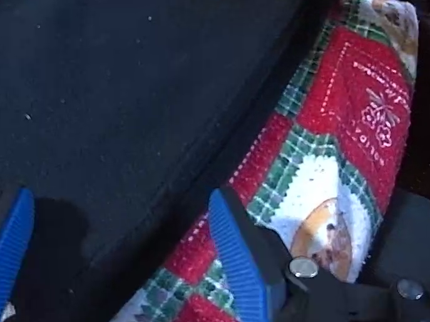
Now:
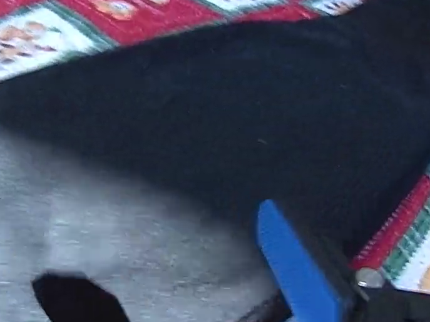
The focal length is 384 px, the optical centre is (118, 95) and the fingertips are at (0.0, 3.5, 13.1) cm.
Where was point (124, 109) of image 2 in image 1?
out of view
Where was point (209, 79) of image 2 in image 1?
out of view
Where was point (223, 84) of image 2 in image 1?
out of view
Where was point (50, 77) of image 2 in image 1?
out of view
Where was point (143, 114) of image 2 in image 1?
out of view
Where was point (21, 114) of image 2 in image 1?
out of view
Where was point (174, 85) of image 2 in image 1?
out of view
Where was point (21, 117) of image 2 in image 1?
out of view
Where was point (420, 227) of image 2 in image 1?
[277, 183]
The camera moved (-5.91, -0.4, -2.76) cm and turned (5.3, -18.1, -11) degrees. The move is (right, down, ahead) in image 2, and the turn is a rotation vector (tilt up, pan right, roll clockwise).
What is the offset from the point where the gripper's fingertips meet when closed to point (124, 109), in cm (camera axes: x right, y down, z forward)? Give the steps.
Same point in image 1: out of view, so can't triangulate
Depth ≈ 18.1 cm
Right of the camera = (x − centre x) × depth ÷ focal length = (124 − 118) × 18.1 ÷ 384 = 0.3 cm
Down from the camera = (y − centre y) × depth ÷ focal length = (109 − 95) × 18.1 ÷ 384 = 0.7 cm
Offset = (right, down, depth) − fingertips = (0.3, 0.7, 18.1) − (0.0, 3.5, 13.1) = (0.3, -2.8, 5.0) cm
Between the fingers? no
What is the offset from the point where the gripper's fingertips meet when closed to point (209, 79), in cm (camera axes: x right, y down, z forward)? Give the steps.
Same point in image 1: out of view, so can't triangulate
Depth ≈ 20.3 cm
Right of the camera = (x − centre x) × depth ÷ focal length = (209 − 118) × 20.3 ÷ 384 = 4.8 cm
Down from the camera = (y − centre y) × depth ÷ focal length = (79 − 95) × 20.3 ÷ 384 = -0.8 cm
Offset = (right, down, depth) − fingertips = (4.8, -0.8, 20.3) − (0.0, 3.5, 13.1) = (4.8, -4.3, 7.2) cm
Between the fingers? no
